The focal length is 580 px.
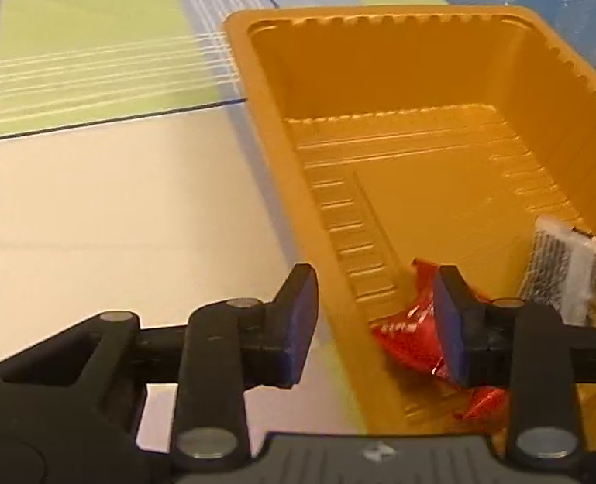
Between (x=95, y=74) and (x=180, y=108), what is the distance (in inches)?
2.70

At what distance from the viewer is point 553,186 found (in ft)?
1.098

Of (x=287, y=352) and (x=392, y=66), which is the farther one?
(x=392, y=66)

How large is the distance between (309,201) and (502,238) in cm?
13.8

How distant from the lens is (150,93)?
35.1 centimetres

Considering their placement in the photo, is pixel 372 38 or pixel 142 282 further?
pixel 372 38

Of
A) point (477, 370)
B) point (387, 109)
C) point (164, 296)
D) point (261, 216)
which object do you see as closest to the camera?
point (477, 370)

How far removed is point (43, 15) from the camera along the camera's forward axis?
0.393 m

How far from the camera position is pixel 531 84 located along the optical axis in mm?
348

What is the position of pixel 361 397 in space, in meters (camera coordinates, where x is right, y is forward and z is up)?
(0.019, 0.176, -0.049)

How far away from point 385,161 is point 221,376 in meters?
0.270

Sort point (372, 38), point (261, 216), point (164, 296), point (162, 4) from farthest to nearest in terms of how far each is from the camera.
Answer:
point (162, 4) → point (372, 38) → point (261, 216) → point (164, 296)

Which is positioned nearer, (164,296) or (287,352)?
(287,352)

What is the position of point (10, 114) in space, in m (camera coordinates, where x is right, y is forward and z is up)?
(-0.180, 0.322, 0.070)

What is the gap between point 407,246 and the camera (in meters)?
0.298

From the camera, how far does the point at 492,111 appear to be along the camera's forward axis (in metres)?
0.378

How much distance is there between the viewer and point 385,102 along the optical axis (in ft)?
1.174

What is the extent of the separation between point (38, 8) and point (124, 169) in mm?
199

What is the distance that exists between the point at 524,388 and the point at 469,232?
9.62 inches

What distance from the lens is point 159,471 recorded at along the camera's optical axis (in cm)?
6.3

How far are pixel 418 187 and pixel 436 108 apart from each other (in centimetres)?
7.6

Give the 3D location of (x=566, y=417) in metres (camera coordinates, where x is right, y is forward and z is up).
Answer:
(0.033, 0.066, -0.024)

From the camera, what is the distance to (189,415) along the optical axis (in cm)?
7.3
